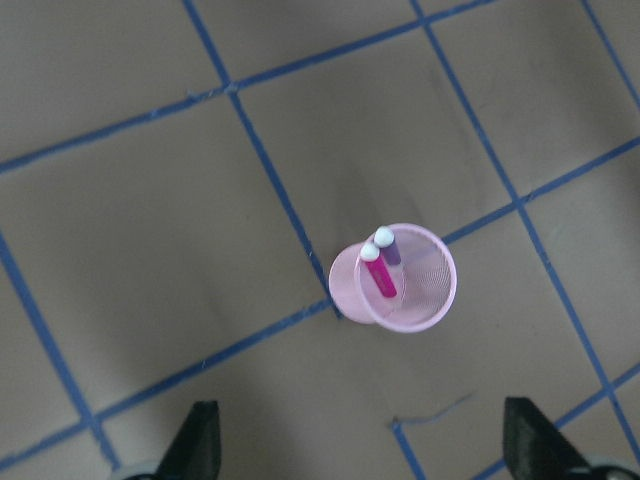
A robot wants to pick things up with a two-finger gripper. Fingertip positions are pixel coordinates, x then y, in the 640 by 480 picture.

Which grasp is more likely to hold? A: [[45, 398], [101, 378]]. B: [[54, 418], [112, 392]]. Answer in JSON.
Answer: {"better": "B", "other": "slips"}

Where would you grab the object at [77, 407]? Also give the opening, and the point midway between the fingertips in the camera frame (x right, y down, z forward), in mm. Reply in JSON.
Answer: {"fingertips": [[64, 414], [106, 400]], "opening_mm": 40, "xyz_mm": [-225, 157, 438]}

